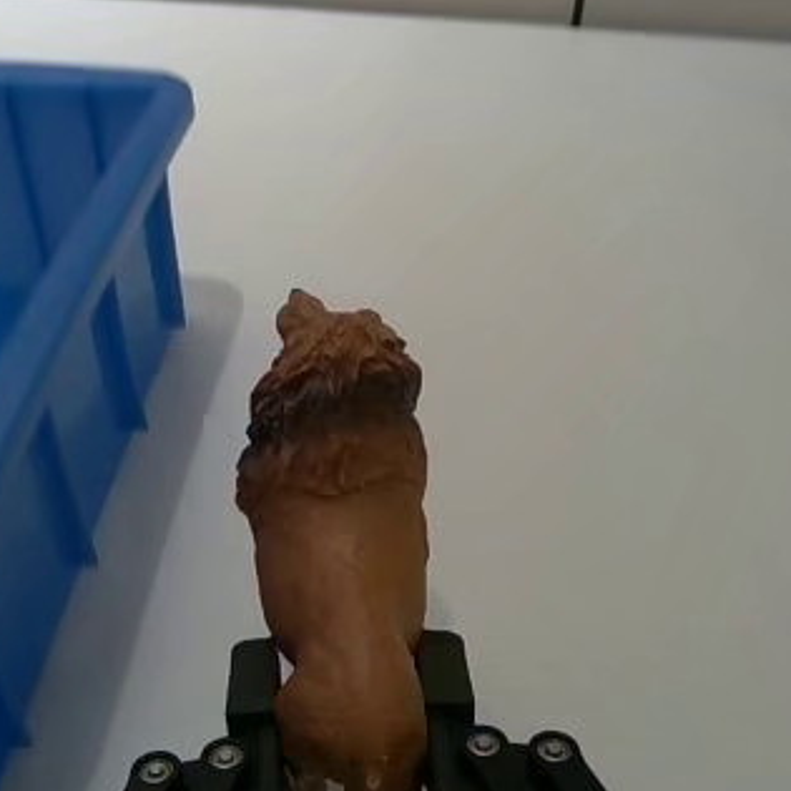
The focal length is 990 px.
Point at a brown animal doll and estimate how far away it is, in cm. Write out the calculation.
Position in the image: (332, 463)
Edges: (259, 582), (425, 577)
Span in pixels = √((425 − 259)² + (582 − 577)²) = 166 px
True span ≈ 2.7 cm
Depth = focal length × true span / span in pixels = 990 × 2.7 / 166 = 16.1 cm
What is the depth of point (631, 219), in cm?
35.0
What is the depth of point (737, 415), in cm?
27.5
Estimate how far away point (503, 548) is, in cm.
24.1
